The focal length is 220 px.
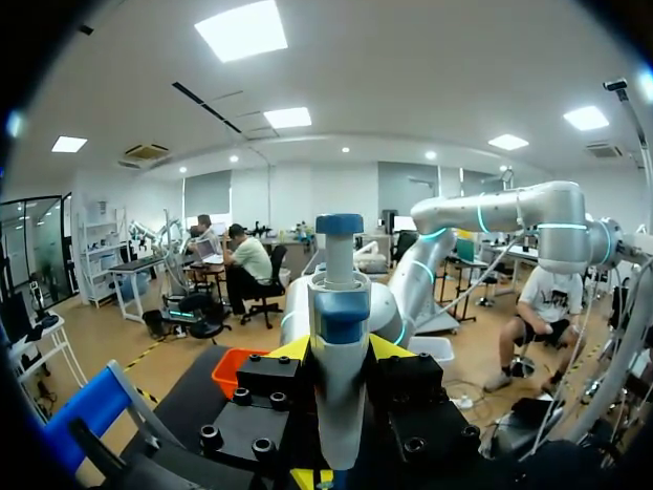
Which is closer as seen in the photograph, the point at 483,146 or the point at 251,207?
the point at 483,146

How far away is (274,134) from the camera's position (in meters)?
3.449

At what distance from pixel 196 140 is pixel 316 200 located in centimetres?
304.2

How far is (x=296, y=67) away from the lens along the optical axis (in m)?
1.599

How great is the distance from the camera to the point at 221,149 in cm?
351.0

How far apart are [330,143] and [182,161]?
297.8 centimetres

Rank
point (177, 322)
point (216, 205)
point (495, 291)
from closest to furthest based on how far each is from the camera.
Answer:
1. point (177, 322)
2. point (495, 291)
3. point (216, 205)

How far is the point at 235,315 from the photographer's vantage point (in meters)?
2.485

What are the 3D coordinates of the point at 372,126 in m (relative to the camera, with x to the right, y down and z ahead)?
(0.720, -1.924, 3.186)

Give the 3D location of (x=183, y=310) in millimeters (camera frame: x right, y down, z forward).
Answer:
(-1277, 560, 1628)

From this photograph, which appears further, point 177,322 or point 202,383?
point 177,322

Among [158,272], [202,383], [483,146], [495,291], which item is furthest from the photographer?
[158,272]

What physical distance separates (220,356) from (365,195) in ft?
16.430

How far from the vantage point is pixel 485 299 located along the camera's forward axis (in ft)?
8.615

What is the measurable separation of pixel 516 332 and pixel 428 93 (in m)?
2.522

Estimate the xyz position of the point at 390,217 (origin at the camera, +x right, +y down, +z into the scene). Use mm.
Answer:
(1468, -635, 4969)

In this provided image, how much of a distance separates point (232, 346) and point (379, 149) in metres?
4.213

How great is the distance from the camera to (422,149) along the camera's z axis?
386.6 centimetres

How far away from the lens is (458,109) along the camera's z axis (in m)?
2.120

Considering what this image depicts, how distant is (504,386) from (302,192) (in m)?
5.090

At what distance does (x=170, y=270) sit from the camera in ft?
7.600

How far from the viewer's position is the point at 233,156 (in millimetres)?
4067

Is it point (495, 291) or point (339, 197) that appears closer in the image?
point (495, 291)
